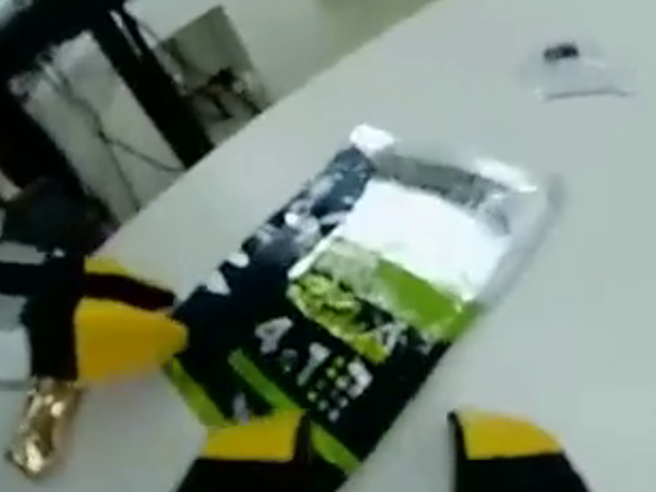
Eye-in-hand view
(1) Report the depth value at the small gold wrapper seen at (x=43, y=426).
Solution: The small gold wrapper seen at (x=43, y=426) sits about 0.193 metres away.
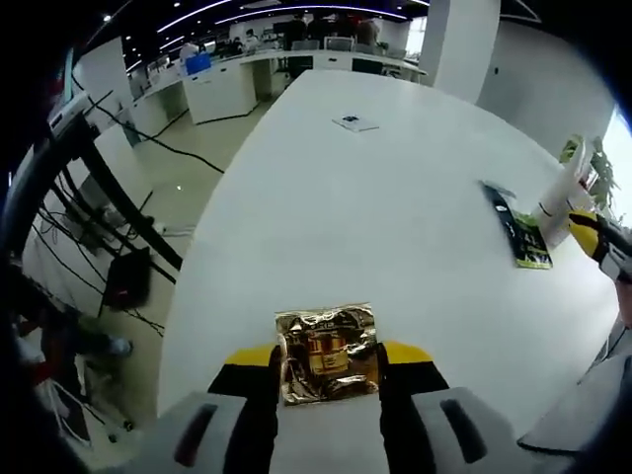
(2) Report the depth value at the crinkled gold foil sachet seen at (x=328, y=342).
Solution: The crinkled gold foil sachet seen at (x=328, y=342) sits about 0.111 metres away.
